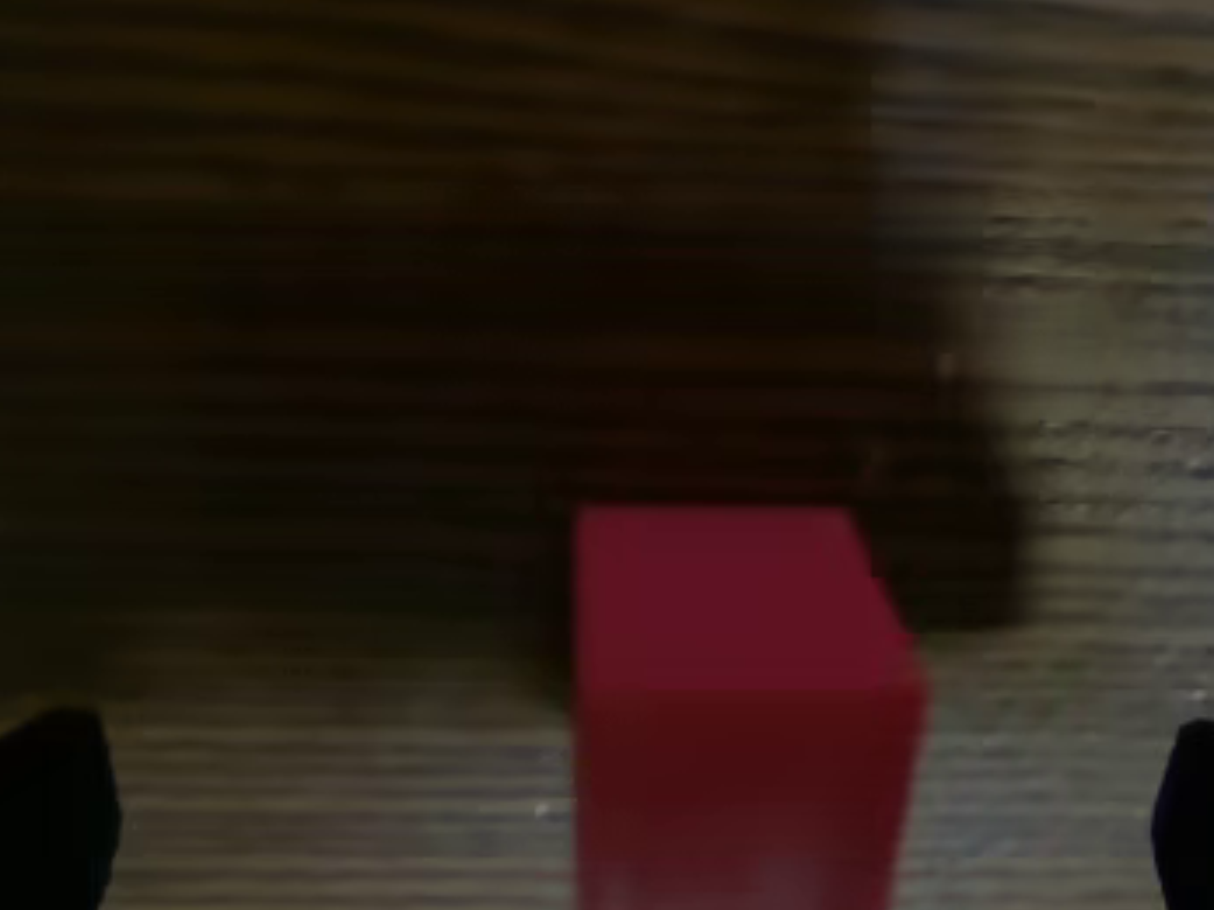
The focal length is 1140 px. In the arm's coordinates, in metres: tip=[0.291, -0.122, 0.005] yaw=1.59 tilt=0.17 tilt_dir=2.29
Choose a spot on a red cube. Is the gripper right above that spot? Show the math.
Red cube: pixel (743, 719)
Going straight down, the gripper lands at: (625, 789)
Offset right in the picture ≈ 0.008 m
Offset up in the picture ≈ 0.014 m
Picture right, in the arm's axes = (cos(yaw), sin(yaw)) = (cos(1.59), sin(1.59)) = (-0.019, 1.000)
Picture up, in the arm's axes = (-sin(yaw), cos(yaw)) = (-1.000, -0.019)
Move = offset right * picture right + offset up * picture up = 0.008 * (-0.019, 1.000) + 0.014 * (-1.000, -0.019) = (-0.014, 0.008) m
New position = tip + move = (0.291, -0.122) + (-0.014, 0.008) = (0.277, -0.114) m
Distance to move = sqrt((-0.014)^2 + 0.008^2) = 0.016 m
Lined up (within 0.02 m)? 0.016 < 0.02, so yes
